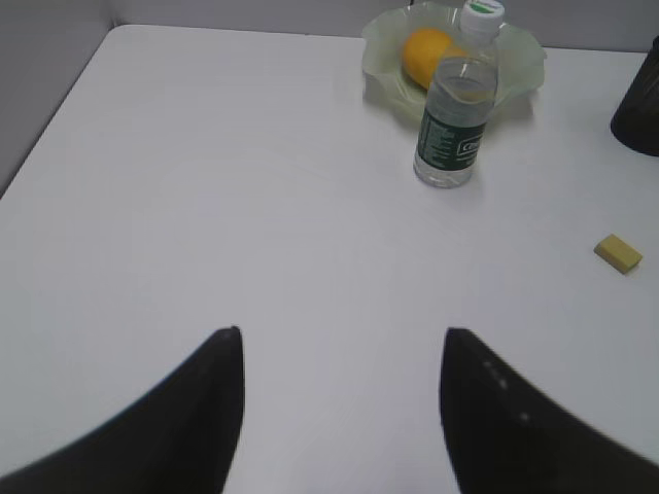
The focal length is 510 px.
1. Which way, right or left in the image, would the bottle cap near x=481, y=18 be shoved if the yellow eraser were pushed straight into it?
left
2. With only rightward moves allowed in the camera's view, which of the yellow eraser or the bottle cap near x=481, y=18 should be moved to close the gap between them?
the bottle cap
